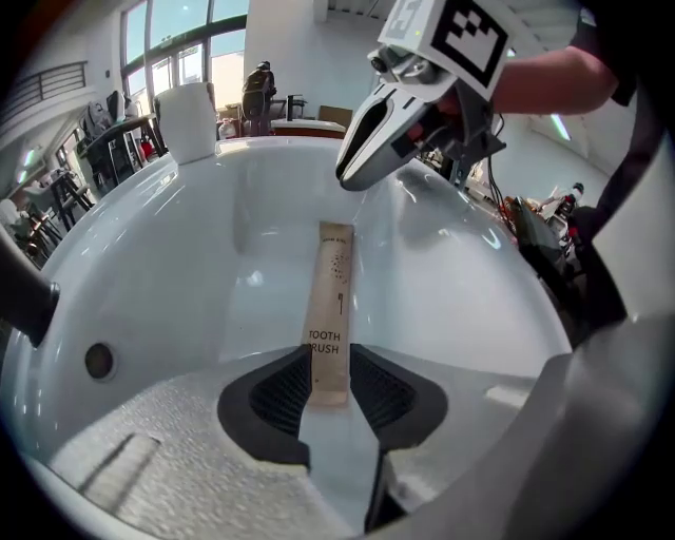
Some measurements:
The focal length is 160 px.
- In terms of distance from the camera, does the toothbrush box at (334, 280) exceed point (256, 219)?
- No
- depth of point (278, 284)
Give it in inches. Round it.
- Approximately 7 inches
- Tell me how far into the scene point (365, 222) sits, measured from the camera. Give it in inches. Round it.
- Approximately 9 inches
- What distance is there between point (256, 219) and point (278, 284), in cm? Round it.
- Approximately 10 centimeters
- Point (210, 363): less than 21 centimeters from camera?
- Yes
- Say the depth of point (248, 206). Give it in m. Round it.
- Approximately 0.20 meters
